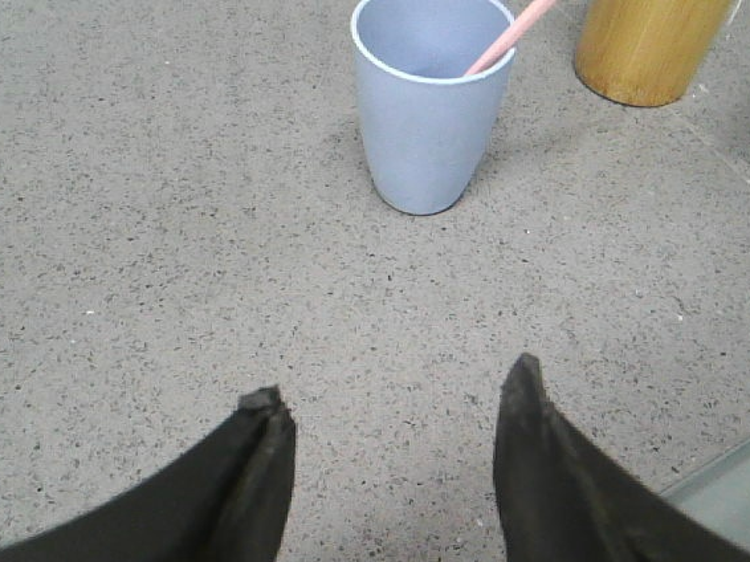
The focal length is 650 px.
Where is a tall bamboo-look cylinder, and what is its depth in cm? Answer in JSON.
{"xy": [640, 47], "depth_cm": 40.0}
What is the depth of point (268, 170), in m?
0.392
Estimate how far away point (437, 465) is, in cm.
29.6
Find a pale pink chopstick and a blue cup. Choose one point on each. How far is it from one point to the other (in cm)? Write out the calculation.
Pale pink chopstick: at (500, 43), depth: about 29.4 cm
Blue cup: at (428, 115), depth: about 30.0 cm
Difference across the image: about 4.4 cm
Depth difference = 30.0 - 29.4 = 0.6 cm
Total distance = sqrt(difference across the image^2 + depth difference^2) = sqrt(4.4^2 + 0.6^2) = 4.4 cm
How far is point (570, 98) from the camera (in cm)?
44.4
